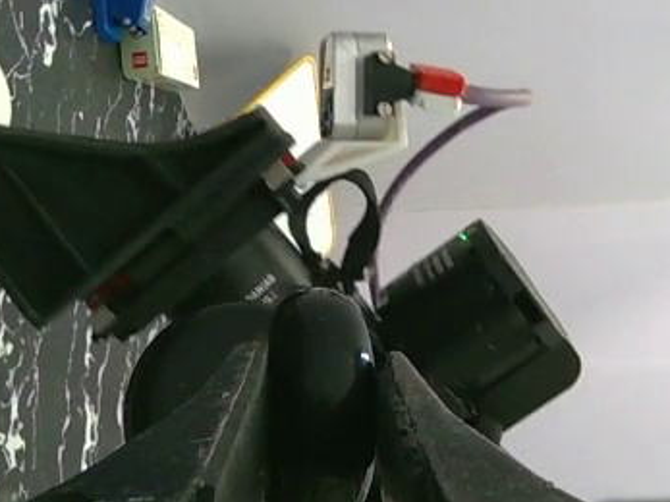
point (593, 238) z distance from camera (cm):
103.0
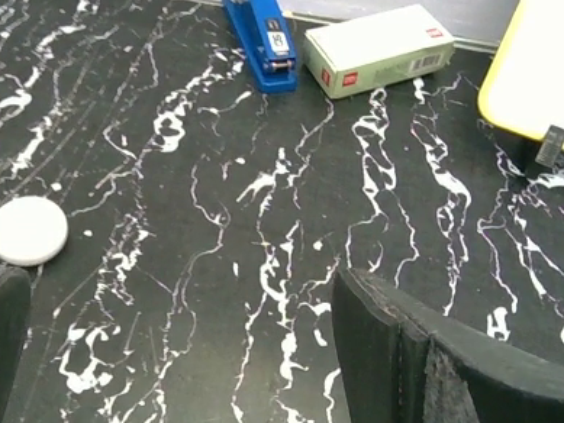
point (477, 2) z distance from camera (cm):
55.6
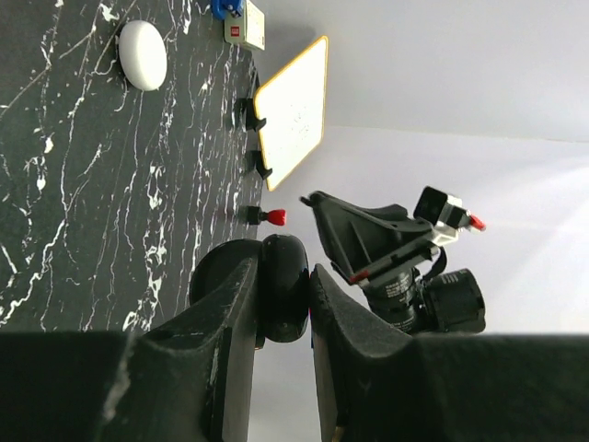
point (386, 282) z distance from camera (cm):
37.4
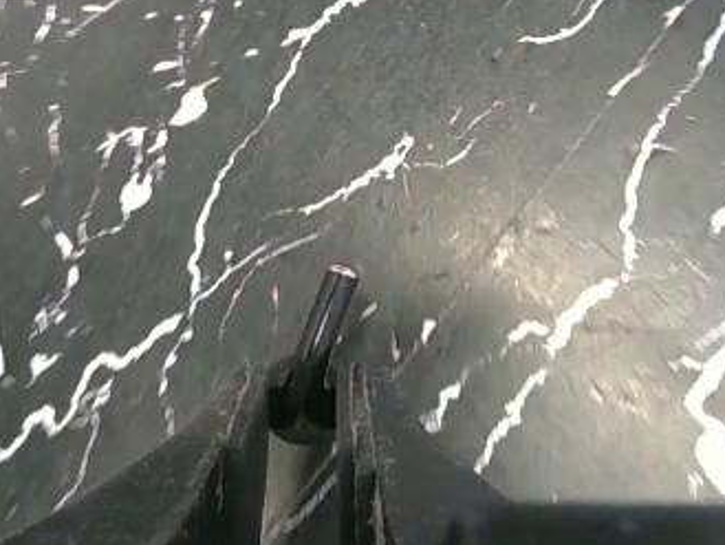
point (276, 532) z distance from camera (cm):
17.9
